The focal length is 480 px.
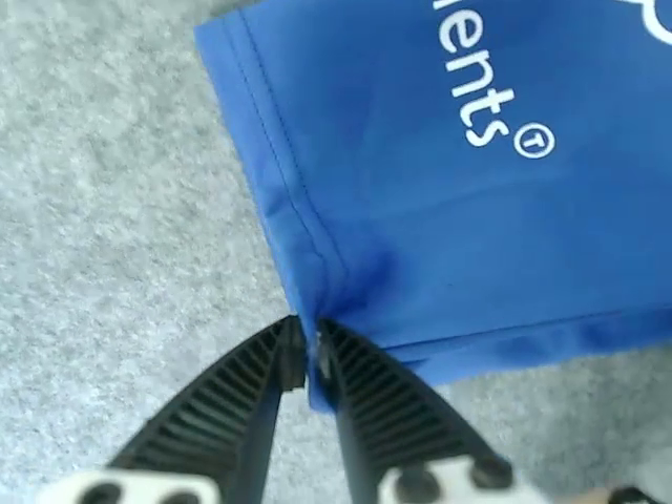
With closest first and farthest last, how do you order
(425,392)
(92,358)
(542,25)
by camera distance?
(425,392) → (542,25) → (92,358)

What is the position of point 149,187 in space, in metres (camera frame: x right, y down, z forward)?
(-0.061, -0.021, 0.166)

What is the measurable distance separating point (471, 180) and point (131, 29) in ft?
0.38

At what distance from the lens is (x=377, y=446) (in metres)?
0.09

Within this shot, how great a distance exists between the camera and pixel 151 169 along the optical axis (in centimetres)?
16.4

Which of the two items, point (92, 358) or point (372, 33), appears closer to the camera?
point (372, 33)

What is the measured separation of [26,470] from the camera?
0.22 metres

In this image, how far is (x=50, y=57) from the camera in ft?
0.49

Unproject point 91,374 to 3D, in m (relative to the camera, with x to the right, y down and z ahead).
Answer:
(-0.099, 0.053, 0.202)

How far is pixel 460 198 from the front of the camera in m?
0.15

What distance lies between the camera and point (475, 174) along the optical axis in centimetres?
15.4

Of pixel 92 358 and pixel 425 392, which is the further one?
pixel 92 358

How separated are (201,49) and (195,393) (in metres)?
0.10

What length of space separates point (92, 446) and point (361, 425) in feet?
0.59

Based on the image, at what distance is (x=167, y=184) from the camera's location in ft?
0.55

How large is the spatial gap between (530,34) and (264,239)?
109mm

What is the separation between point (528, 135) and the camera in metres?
0.15

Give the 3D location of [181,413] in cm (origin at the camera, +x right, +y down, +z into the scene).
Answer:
(-2.8, 3.2, 9.2)

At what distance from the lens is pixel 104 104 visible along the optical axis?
0.15 metres

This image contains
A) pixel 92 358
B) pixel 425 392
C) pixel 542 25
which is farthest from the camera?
pixel 92 358

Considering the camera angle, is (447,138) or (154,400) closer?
(447,138)

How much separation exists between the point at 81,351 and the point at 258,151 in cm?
11.7

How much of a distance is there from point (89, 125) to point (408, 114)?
0.10 meters
